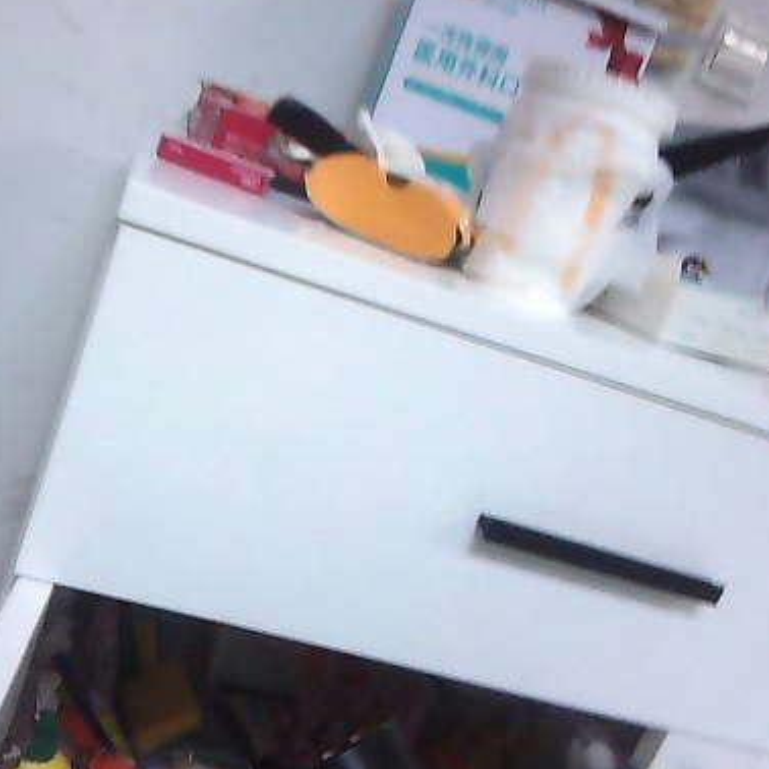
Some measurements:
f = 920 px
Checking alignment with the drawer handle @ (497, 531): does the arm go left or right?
right
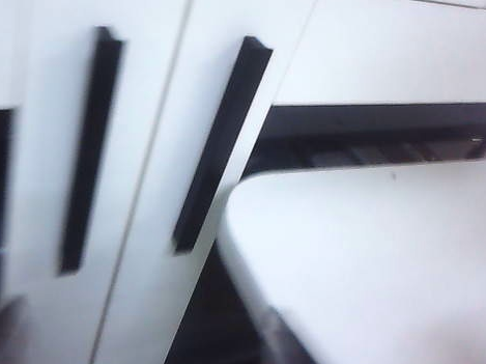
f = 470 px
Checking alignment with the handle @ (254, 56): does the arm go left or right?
right
